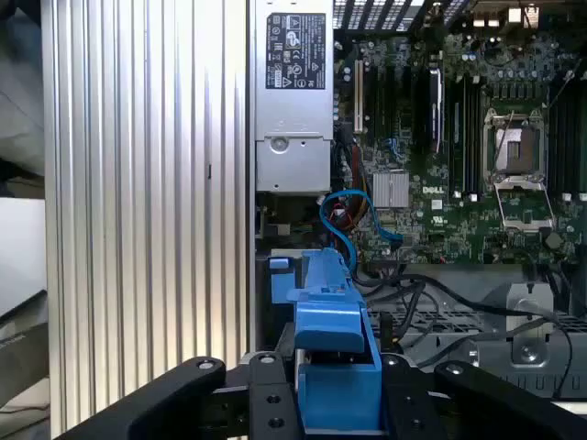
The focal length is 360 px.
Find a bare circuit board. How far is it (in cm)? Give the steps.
Position in the image: (437, 199)
Opposite edges: (454, 36), (463, 262)
Span in the image = √((463 − 454)² + (262 − 36)²) = 226 px
Actual span ≈ 27.9 cm
Depth = focal length × actual span / span in the image = 360 × 27.9 / 226 = 44.4 cm
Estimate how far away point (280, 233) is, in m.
0.361
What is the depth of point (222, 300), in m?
0.476
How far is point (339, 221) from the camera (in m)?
0.404
